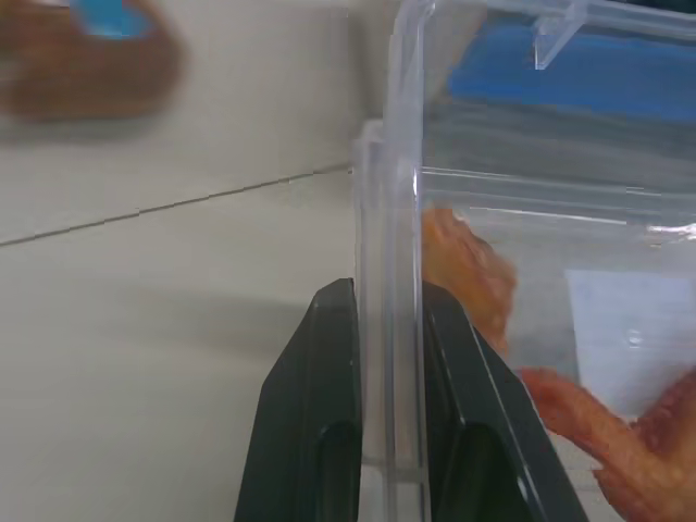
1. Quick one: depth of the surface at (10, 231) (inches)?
Around 7.2 inches.
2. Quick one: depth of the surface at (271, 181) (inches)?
Around 8.9 inches.
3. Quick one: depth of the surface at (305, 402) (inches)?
Around 2.4 inches.
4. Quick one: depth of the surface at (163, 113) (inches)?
Around 9.0 inches.
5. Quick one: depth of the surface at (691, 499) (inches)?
Around 4.2 inches.
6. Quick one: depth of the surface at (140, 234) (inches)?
Around 7.7 inches.
